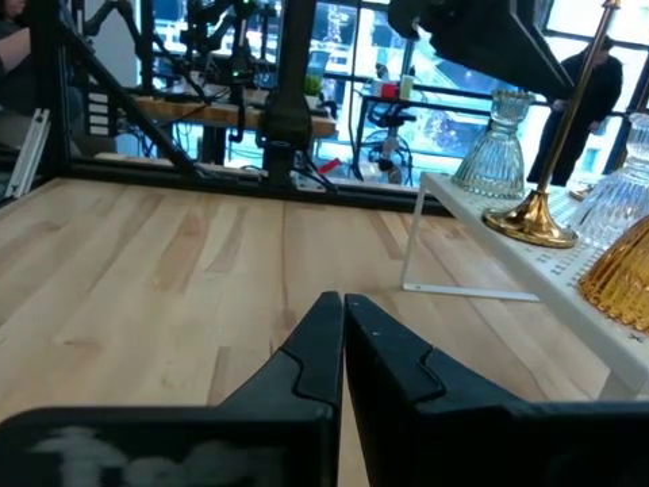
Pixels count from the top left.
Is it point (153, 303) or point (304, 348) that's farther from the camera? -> The farther one is point (153, 303).
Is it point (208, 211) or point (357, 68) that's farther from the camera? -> The farther one is point (357, 68).
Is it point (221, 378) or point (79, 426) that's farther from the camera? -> The farther one is point (221, 378).
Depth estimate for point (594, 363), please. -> I'd estimate 43 cm.
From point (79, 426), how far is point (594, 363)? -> It comes to 49 cm.
